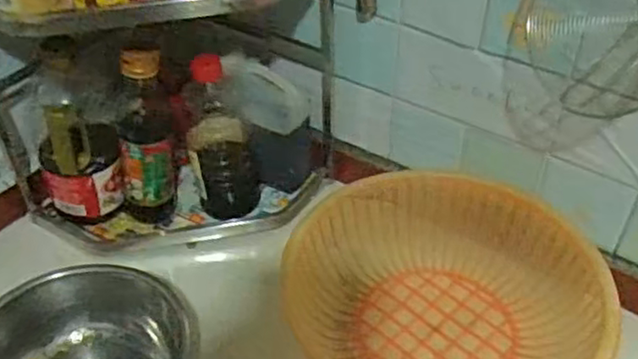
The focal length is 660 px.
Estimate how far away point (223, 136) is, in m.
0.791
